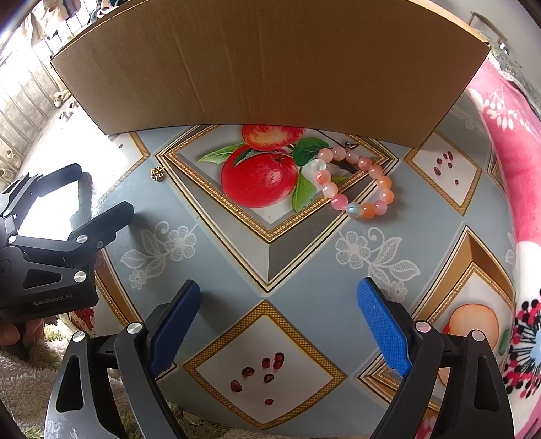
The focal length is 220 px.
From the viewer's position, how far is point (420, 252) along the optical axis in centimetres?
11.6

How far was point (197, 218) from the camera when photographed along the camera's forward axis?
131 mm

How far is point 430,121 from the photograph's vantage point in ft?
0.363

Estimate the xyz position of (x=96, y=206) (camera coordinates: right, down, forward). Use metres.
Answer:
(-0.146, -0.012, 0.139)

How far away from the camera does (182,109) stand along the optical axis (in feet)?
0.460

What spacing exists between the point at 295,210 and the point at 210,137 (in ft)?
0.283

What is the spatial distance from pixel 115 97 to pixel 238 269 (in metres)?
0.163

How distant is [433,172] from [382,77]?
0.090 m

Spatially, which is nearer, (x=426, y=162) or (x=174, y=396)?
(x=174, y=396)

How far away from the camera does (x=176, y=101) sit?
0.429ft

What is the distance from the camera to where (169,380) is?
0.309 ft

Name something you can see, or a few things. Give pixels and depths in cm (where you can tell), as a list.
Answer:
- pink floral blanket (523, 191)
- tall cardboard box (270, 60): 9.7 cm

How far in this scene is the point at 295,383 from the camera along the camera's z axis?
0.094 metres

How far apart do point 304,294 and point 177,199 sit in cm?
10.0

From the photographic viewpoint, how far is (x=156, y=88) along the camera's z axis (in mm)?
117

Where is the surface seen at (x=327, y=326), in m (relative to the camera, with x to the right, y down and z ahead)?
(0.031, 0.058, 0.105)

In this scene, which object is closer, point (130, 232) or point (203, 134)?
point (130, 232)

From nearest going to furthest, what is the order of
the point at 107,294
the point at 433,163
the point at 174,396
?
the point at 174,396 < the point at 107,294 < the point at 433,163
